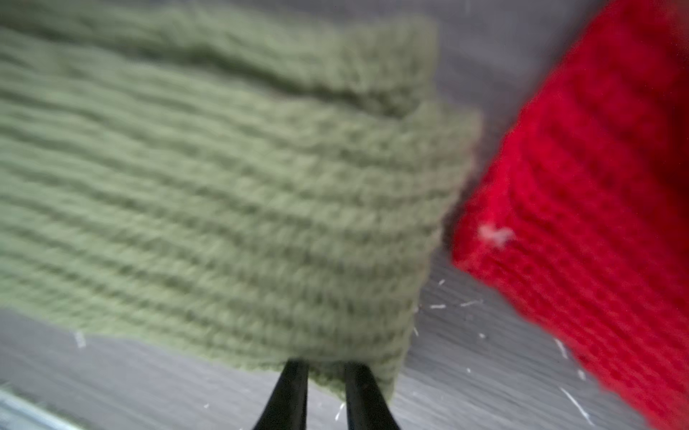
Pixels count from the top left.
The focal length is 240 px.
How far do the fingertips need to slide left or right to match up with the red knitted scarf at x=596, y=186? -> It's 2.4in to the right.
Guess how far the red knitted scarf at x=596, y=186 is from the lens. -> The red knitted scarf at x=596, y=186 sits about 2.2in away.
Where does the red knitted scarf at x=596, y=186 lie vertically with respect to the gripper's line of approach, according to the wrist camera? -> Approximately 2.7in up.
